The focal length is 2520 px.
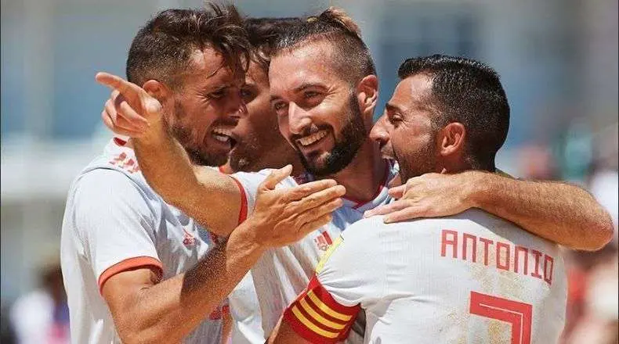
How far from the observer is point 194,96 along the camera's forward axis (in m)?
11.2

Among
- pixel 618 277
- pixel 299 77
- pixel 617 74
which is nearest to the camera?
pixel 299 77

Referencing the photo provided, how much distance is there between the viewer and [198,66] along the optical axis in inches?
444

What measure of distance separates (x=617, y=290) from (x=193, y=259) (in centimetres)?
875

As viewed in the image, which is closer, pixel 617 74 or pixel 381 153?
pixel 381 153

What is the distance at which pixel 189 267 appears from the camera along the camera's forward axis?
10.7 meters

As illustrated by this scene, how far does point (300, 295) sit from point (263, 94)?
9.79 ft

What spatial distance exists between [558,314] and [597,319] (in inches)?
361

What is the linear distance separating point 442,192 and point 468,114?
50 centimetres

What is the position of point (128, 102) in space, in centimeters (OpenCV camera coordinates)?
(-63, -24, 873)

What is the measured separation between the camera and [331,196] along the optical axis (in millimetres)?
9117

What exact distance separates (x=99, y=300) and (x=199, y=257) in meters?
0.49

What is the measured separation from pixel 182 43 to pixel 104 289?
1906 millimetres

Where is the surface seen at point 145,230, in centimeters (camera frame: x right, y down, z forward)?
(-66, 23, 1013)

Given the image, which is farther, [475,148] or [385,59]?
[385,59]

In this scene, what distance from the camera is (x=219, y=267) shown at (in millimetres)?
9492

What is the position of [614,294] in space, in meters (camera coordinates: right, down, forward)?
(2.29, 0.92, 18.91)

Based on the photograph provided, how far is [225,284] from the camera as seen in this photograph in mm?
9492

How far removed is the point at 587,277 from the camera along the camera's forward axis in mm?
20172

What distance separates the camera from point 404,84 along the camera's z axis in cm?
1006

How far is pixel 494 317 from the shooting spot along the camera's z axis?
30.6ft

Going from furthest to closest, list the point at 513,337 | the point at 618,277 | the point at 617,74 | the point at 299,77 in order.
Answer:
the point at 617,74 > the point at 618,277 > the point at 299,77 > the point at 513,337

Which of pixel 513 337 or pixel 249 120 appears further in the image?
pixel 249 120
